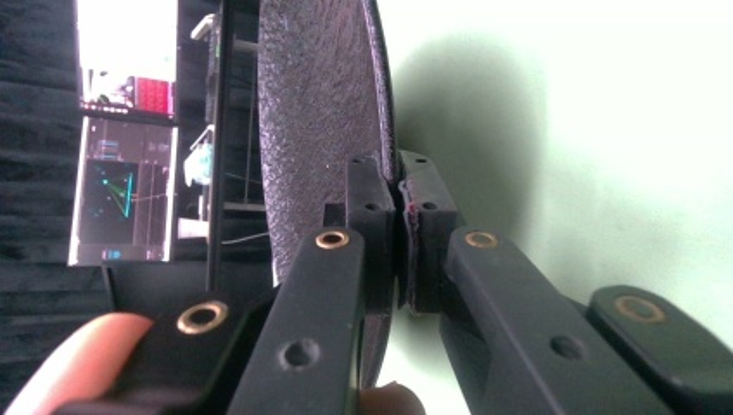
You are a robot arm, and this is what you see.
- viewer distance to the spot at (x=405, y=192) (cm): 10.3
- depth of the spot at (x=605, y=99) (cm): 11.3
- distance the spot at (x=170, y=267) to the spot at (x=64, y=173) (cm): 81.4
- estimated 3D distance, the spot at (x=605, y=99) to the spot at (x=474, y=54) (cm): 6.8
- the spot at (x=64, y=173) distance from viewpoint (cm): 182.1
- estimated depth of the spot at (x=248, y=83) (cm): 182.8
